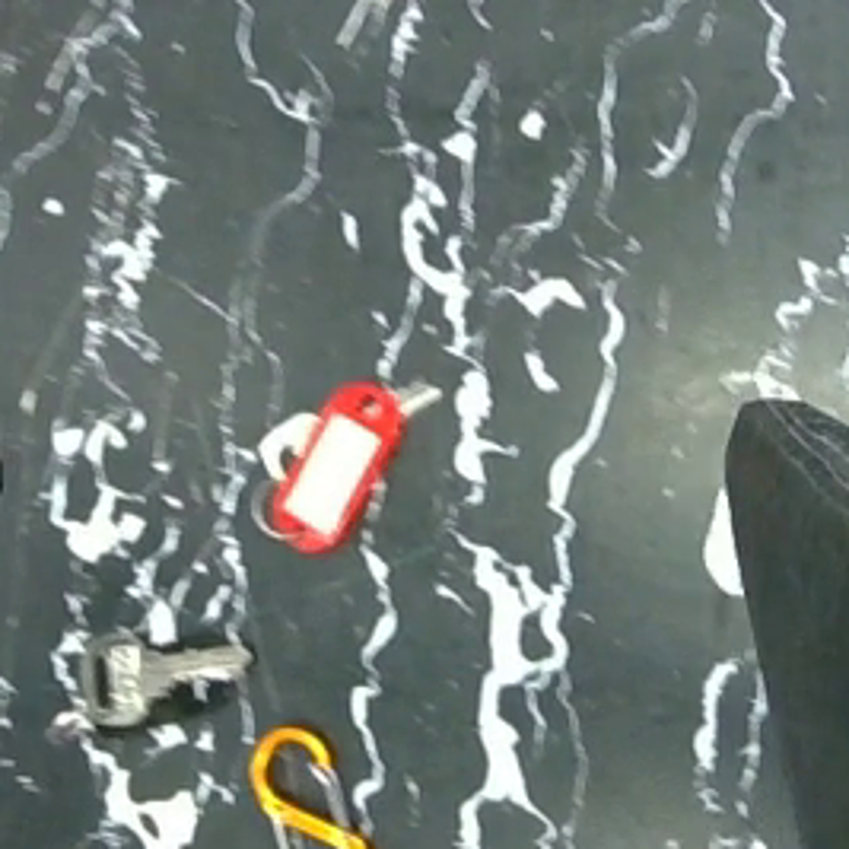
Question: From the camera, which is not to the right of the other, the silver key at (125, 678) or the red-headed key at (322, 491)?
Answer: the silver key

Question: To correct an aim that landed on the silver key at (125, 678) when the red-headed key at (322, 491) was the target, which way in the image should it move, right or left?
Answer: right

Question: With image rows numbered from the top starting at zero, is the row number of the silver key at (125, 678) smaller than that of the red-headed key at (322, 491)?
Answer: no

